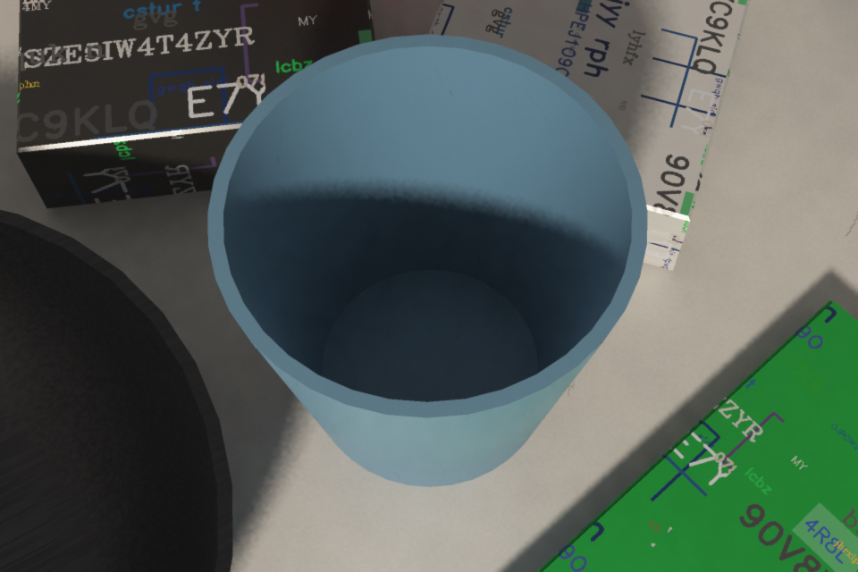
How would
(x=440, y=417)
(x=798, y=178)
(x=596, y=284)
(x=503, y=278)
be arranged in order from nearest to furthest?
(x=440, y=417) < (x=596, y=284) < (x=503, y=278) < (x=798, y=178)

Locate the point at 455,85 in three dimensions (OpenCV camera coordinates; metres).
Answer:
(0.006, -0.043, 0.269)

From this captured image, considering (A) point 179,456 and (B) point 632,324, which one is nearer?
(A) point 179,456

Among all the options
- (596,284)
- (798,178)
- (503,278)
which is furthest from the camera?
(798,178)

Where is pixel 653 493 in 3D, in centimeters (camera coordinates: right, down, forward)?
(5.1, 4.7, 28.9)

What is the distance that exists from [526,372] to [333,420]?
73 millimetres

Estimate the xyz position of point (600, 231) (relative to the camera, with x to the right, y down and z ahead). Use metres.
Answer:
(0.035, -0.011, 0.262)

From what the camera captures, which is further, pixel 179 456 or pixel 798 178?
pixel 798 178

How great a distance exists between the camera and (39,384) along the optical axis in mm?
299

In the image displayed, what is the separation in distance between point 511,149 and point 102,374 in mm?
106

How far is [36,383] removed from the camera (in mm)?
299

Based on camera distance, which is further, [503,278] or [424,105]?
[503,278]

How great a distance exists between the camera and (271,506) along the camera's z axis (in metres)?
0.299

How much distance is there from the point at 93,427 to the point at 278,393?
45mm

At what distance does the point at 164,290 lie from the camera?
32.4 centimetres

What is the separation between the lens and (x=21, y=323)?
11.68 inches

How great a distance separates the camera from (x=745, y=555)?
11.14 inches

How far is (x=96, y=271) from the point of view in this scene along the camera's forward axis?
0.276 m

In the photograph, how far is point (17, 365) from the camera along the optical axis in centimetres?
30.0

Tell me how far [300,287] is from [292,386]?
5.3cm

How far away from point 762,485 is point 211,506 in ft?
0.409

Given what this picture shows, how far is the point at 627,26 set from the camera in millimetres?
328

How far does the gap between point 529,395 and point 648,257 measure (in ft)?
0.353
